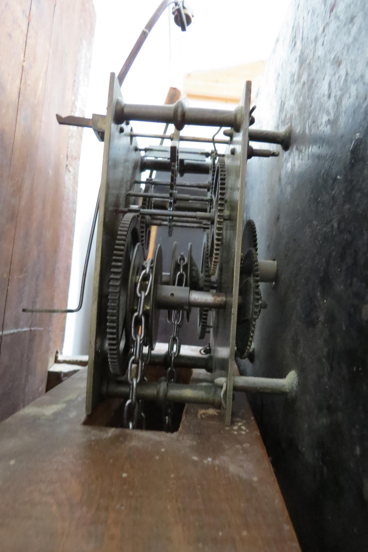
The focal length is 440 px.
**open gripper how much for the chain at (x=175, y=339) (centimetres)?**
I'd say 0.7 centimetres.

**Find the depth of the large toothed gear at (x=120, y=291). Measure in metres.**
0.208 metres or so.

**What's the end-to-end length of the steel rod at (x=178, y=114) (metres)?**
Roughly 0.062 metres at its longest.

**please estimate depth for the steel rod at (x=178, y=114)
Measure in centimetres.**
It's about 21.6 centimetres away.

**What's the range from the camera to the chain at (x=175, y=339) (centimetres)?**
Somewhere near 24.4 centimetres.

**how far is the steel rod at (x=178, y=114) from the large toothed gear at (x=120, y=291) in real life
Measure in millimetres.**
Approximately 91 millimetres.

